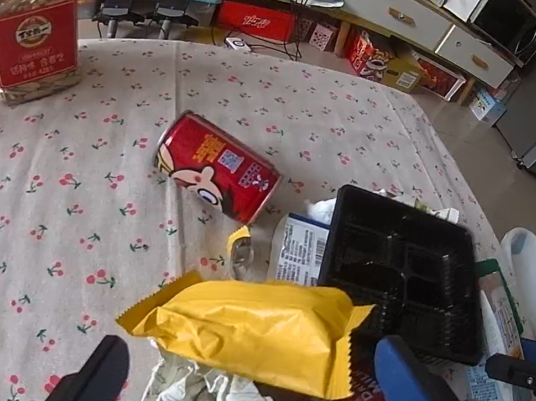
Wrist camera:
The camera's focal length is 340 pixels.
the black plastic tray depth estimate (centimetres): 22.3
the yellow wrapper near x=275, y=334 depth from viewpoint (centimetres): 14.1
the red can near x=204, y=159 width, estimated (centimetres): 4.7
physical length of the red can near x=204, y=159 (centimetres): 8.4
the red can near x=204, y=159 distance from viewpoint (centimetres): 21.9
